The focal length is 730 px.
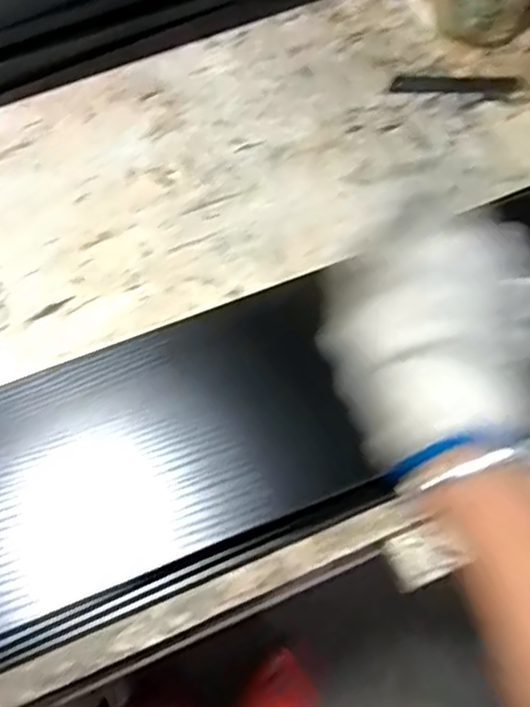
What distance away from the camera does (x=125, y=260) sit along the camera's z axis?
0.491 m

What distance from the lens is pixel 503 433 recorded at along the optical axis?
347mm

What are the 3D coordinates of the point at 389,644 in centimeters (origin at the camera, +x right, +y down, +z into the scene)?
(18.7, 43.5, 125.3)

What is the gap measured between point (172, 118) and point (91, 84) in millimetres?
74

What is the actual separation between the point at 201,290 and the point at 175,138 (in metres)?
0.125

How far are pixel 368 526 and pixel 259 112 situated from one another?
0.972ft

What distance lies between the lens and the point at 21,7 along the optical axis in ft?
1.480

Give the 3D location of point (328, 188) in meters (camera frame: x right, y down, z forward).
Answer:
(0.046, -0.120, 0.515)

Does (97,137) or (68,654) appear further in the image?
(97,137)

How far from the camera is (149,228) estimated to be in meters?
0.499

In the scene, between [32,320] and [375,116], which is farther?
[375,116]

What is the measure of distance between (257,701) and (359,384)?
95.3 cm

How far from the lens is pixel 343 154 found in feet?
1.729

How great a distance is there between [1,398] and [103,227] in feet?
0.482

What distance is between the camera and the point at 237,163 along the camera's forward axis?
0.519 metres

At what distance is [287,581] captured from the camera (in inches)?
17.31

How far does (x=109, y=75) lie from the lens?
0.540m

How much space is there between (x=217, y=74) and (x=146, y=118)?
6.9cm

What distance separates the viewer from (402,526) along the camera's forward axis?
0.452 metres

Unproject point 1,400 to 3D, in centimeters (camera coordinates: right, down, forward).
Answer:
(-14.9, 2.5, 41.1)

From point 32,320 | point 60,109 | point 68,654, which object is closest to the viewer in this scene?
point 68,654

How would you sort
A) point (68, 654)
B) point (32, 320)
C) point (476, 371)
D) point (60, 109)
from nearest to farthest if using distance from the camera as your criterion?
1. point (476, 371)
2. point (68, 654)
3. point (32, 320)
4. point (60, 109)

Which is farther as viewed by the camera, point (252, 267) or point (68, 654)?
point (252, 267)
